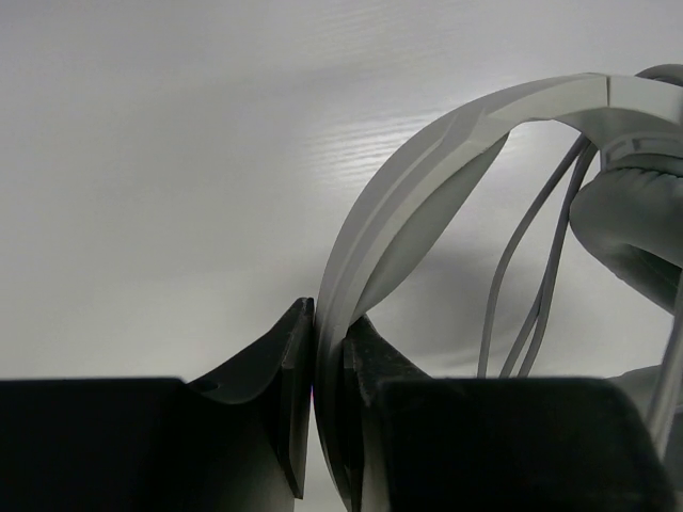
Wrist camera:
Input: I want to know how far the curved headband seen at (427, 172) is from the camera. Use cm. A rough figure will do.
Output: 10 centimetres
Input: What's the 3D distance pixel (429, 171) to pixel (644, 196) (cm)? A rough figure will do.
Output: 7 centimetres
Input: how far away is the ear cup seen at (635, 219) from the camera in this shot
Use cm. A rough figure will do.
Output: 13 centimetres
